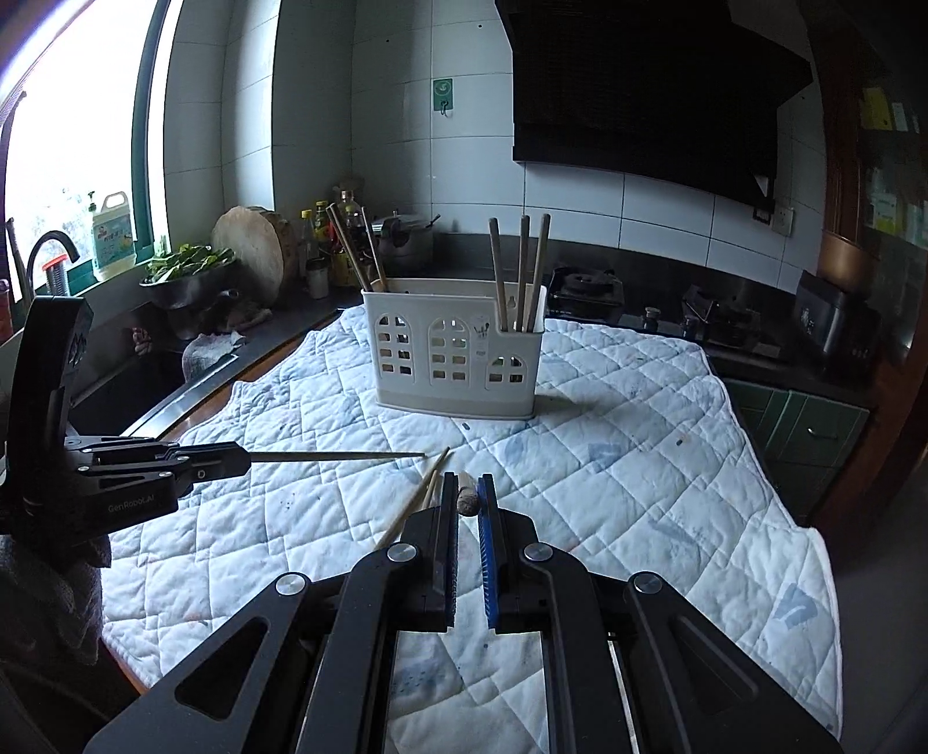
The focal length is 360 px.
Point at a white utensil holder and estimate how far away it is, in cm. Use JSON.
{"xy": [442, 357], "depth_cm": 37.5}
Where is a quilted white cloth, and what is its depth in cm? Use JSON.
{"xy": [633, 470], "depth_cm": 32.9}
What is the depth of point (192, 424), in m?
0.40
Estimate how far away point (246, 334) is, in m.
0.70
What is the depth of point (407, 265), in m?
1.05
